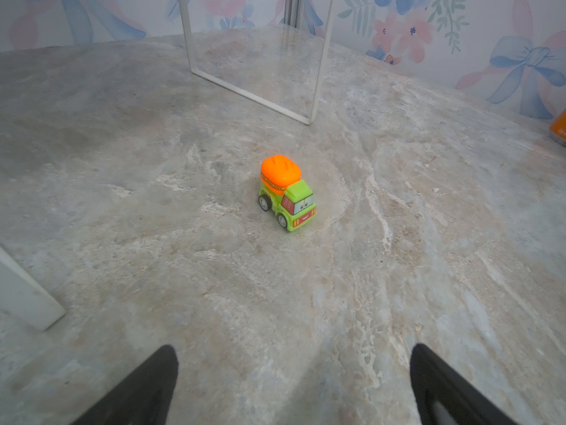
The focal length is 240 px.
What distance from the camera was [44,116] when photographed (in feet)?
0.826

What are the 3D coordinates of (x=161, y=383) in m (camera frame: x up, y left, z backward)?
(-0.054, 0.041, -0.083)

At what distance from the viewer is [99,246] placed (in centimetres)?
16.4

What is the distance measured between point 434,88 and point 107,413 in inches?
23.89

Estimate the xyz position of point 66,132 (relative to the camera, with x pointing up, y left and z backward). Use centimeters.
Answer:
(7.1, 20.4, -24.0)

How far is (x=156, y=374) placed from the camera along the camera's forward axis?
81 mm

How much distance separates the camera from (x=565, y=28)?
41.1 centimetres

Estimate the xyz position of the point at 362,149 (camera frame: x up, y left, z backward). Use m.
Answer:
(0.070, -0.096, -0.286)

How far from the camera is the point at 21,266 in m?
0.149

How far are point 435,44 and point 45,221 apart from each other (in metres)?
0.719

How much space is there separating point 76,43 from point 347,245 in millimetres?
517

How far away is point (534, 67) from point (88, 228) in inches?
28.97

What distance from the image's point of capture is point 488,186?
26.9 centimetres

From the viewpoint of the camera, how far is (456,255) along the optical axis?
0.195 meters

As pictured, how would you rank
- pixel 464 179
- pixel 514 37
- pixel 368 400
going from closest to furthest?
pixel 368 400 → pixel 464 179 → pixel 514 37

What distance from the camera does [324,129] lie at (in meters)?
0.306

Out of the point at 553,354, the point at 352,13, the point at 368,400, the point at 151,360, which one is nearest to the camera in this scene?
the point at 151,360

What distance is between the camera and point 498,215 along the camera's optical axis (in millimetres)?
235

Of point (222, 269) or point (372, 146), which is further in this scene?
point (372, 146)

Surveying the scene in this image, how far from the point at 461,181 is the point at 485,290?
0.138 meters

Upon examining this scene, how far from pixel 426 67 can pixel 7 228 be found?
0.735 metres

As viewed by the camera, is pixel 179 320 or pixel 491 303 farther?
pixel 491 303

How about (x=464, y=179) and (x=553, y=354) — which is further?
(x=464, y=179)
